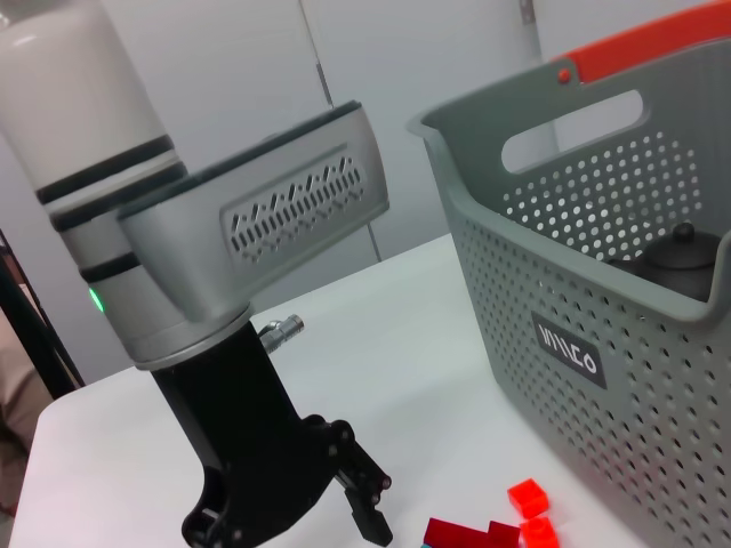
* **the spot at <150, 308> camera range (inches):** 10.6
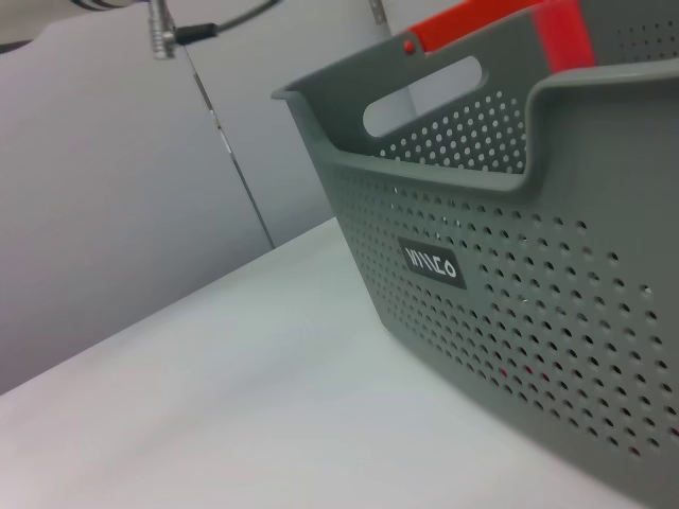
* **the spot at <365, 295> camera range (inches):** 21.9
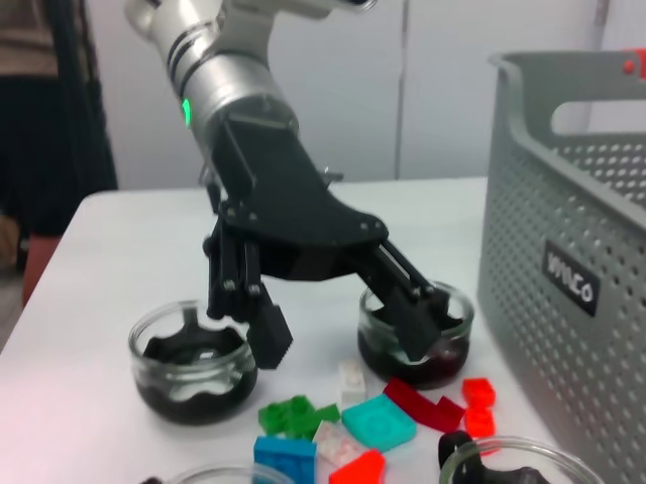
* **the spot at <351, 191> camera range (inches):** 28.0
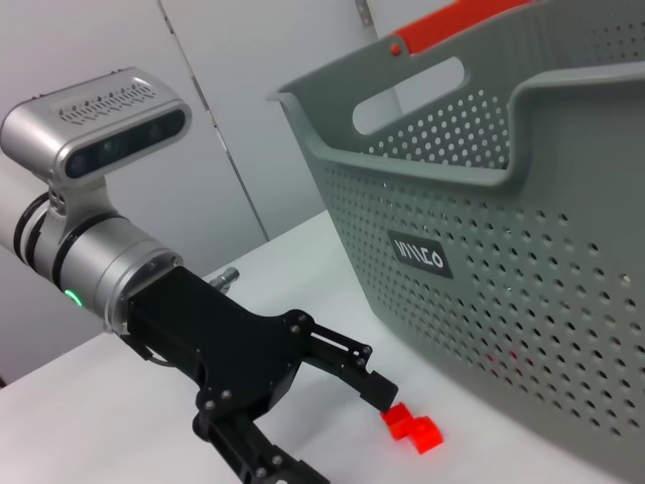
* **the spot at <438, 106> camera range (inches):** 19.7
